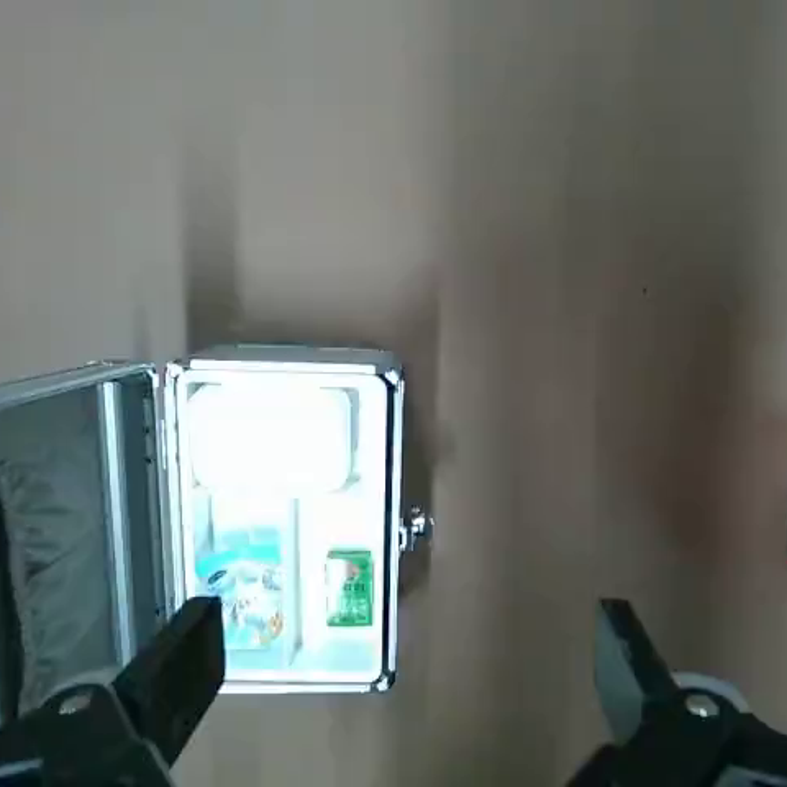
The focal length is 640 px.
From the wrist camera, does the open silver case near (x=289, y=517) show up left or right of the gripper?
left
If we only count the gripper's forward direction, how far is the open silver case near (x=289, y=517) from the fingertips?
12.6in
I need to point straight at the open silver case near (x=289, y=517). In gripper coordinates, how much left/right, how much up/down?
4.6in left, 3.1in down
